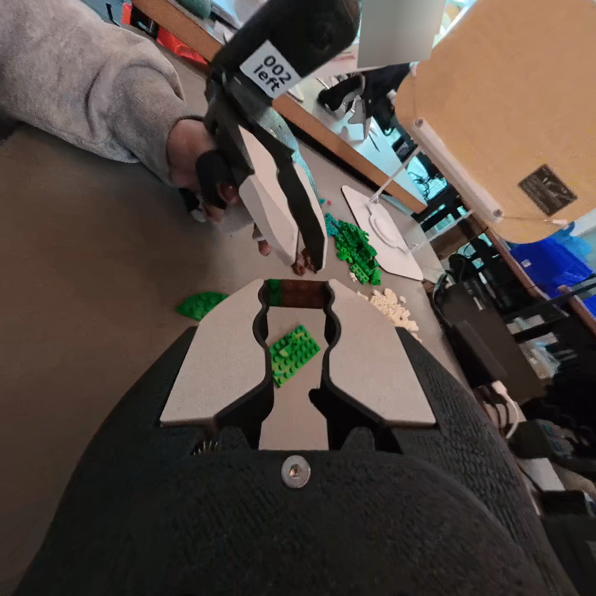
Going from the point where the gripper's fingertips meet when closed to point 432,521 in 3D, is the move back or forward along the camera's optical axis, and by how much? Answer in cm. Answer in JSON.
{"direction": "back", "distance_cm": 10.1}

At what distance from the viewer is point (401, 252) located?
52.6cm

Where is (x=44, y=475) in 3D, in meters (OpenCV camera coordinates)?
(-0.115, 0.081, 0.114)

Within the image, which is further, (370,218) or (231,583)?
(370,218)

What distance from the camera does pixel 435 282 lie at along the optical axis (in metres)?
0.573

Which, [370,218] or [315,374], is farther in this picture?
[370,218]

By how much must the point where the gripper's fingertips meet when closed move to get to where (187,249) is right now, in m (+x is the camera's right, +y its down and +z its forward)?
(-0.098, -0.036, 0.078)

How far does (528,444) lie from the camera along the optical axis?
36.6 cm

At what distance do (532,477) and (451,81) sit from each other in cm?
61.4

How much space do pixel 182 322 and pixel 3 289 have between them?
94 mm

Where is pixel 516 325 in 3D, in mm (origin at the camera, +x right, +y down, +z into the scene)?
(1755, 223, 2004)

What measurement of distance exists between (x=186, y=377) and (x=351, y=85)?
0.755 metres

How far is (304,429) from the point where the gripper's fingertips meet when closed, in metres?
0.127

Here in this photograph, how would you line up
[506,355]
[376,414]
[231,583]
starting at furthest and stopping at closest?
[506,355] → [376,414] → [231,583]

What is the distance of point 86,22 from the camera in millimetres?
182

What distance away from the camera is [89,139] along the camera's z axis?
0.202 meters

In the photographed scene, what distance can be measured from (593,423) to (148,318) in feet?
5.911

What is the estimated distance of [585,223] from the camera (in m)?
2.804

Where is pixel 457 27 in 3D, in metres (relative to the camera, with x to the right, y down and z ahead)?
(0.239, -0.405, 0.374)

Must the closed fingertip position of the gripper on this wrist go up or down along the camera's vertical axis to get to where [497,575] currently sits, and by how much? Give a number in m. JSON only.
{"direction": "down", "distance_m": 0.050}

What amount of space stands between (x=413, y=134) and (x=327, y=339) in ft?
1.522

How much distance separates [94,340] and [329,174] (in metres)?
0.509

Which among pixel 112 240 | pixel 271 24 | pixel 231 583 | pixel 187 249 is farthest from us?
pixel 187 249

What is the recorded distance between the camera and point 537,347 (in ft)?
9.927

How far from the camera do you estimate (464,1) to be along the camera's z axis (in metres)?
4.190

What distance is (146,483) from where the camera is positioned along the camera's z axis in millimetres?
51

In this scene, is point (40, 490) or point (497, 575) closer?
point (497, 575)
